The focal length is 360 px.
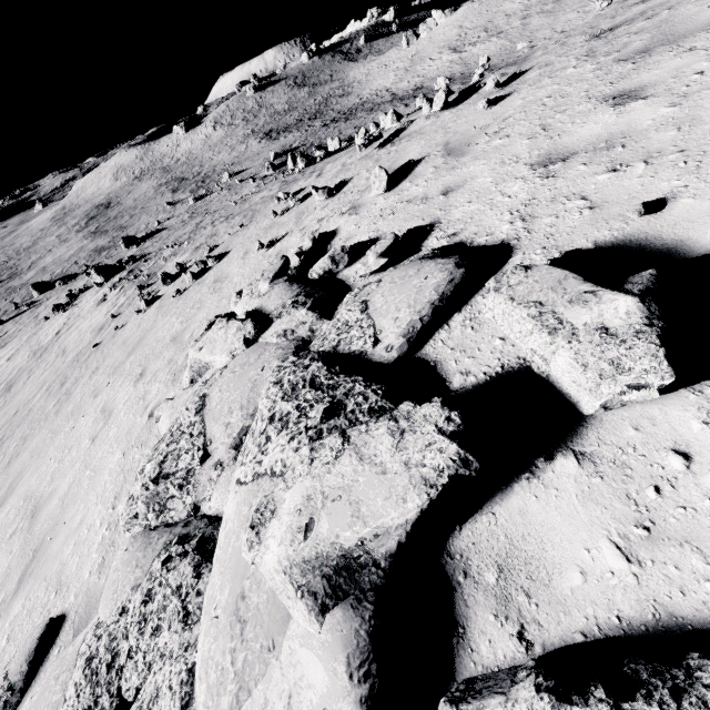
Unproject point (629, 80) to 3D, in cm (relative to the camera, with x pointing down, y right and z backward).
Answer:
(-322, 322, -416)

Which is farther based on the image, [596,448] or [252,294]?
[252,294]

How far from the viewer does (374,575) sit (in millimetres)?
2023

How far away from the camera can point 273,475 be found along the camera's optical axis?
2791 millimetres

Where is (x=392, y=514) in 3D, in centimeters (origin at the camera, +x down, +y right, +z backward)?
(88, 21, -197)

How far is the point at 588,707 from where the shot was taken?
119 cm

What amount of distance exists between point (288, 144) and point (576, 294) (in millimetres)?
59127

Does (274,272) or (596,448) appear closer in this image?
(596,448)

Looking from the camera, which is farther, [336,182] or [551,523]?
[336,182]

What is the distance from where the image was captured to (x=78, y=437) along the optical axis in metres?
7.84

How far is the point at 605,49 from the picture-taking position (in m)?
5.21

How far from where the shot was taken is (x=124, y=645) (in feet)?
9.48

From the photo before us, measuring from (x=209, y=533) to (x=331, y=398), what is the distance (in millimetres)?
1755

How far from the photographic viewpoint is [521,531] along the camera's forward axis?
189 centimetres

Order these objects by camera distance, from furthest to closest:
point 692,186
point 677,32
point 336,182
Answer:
point 336,182
point 677,32
point 692,186

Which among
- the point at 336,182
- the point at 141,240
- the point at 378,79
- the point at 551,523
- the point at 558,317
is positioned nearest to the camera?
the point at 551,523

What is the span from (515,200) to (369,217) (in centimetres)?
277

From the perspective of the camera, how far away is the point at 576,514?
1.80m

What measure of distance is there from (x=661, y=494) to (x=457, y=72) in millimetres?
59557

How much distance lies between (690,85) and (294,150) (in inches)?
1983

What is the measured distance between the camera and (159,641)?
2723 mm

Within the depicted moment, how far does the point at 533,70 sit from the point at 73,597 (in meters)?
10.8

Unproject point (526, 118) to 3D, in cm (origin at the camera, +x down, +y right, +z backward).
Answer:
(-340, 246, -509)
